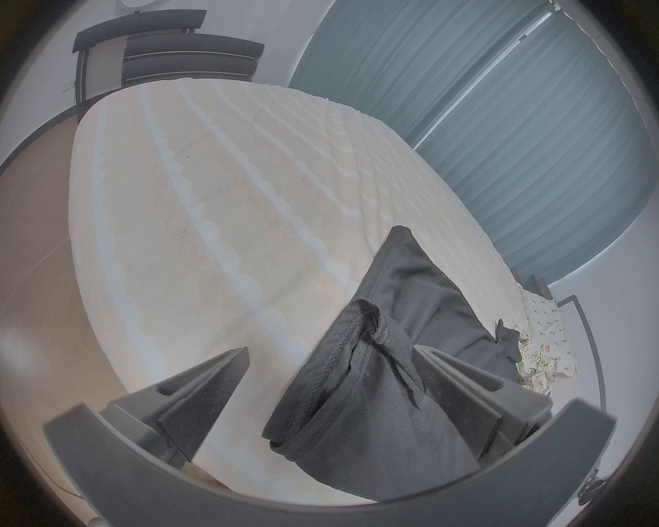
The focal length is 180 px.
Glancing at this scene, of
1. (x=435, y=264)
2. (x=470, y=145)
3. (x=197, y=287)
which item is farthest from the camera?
(x=470, y=145)

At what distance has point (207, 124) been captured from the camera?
0.592 ft

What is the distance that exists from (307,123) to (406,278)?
1.245 feet

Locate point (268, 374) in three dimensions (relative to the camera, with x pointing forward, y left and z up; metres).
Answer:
(0.099, 0.039, -0.071)

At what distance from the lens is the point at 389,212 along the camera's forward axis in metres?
0.281

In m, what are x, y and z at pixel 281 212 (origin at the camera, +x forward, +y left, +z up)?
(0.169, 0.046, 0.050)

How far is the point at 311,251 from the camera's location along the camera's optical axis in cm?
16.4

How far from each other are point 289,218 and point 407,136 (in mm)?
1594

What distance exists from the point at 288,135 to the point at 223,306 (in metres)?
0.292

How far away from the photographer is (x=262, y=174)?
0.599 feet

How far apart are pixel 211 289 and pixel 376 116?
1.782 metres

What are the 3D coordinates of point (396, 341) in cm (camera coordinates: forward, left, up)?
(13.2, -5.5, -6.3)

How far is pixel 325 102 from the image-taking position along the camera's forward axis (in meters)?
0.522

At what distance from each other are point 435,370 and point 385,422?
8.5 centimetres

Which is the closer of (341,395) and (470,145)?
(341,395)

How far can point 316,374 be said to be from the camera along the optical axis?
107mm

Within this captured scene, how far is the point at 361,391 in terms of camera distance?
11.3 cm

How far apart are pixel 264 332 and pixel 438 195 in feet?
2.452

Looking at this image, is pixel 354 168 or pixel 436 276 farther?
pixel 354 168

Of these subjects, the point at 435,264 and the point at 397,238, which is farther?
the point at 435,264

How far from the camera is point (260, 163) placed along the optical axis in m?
0.190

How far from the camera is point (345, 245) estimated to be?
0.623 feet

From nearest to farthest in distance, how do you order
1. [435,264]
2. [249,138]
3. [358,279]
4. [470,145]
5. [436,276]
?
[358,279] < [249,138] < [436,276] < [435,264] < [470,145]
